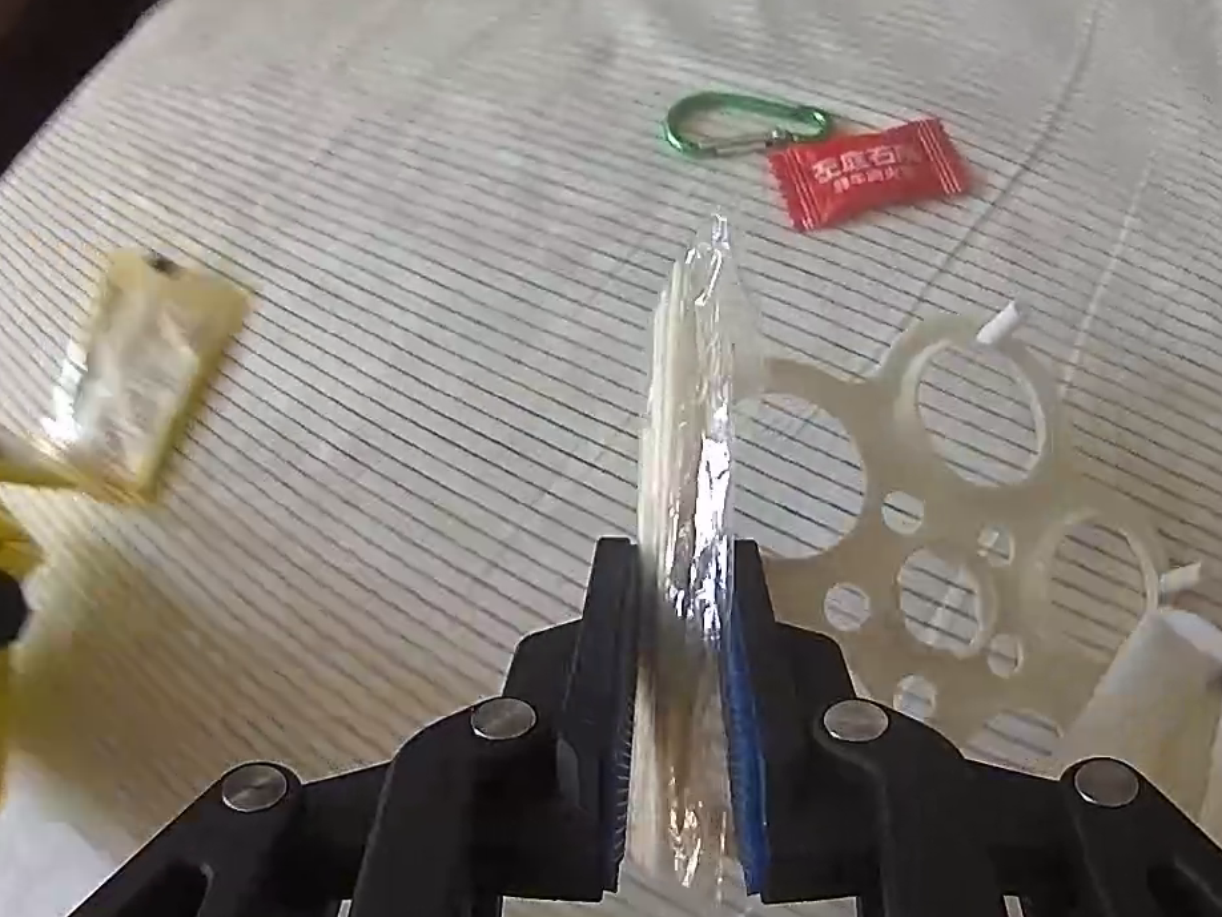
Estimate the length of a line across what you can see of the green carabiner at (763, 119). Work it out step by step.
Actual size ~ 4.6 cm
Opposite edges: (660, 129), (832, 113)
Size in pixels = sqrt((832 - 660)**2 + (129 - 113)**2) = 173 px
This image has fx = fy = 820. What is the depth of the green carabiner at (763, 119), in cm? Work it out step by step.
Distance from the camera = focal length * actual size / size in pixels = 820 * 4.6 / 173 = 21.8 cm
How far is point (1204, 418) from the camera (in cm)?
15.9
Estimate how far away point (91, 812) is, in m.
0.142
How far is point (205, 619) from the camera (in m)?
0.164
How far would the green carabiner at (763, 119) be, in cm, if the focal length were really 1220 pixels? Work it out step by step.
Distance from the camera = focal length * actual size / size in pixels = 1220 * 4.6 / 173 = 32.4 cm
